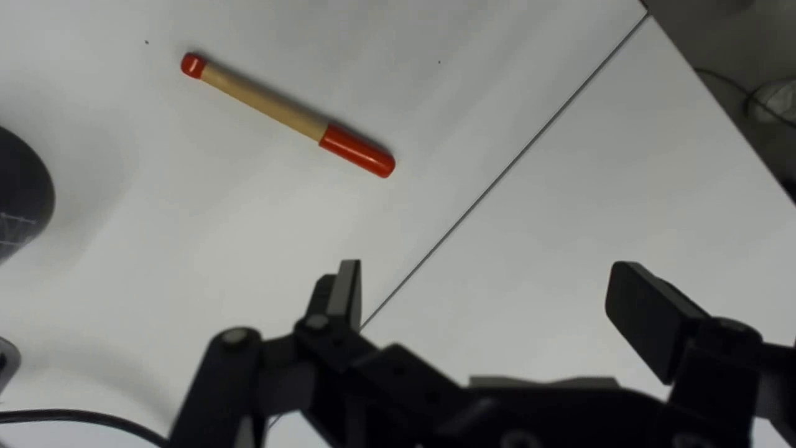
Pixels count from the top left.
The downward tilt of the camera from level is 65°.
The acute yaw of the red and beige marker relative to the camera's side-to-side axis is 30°.
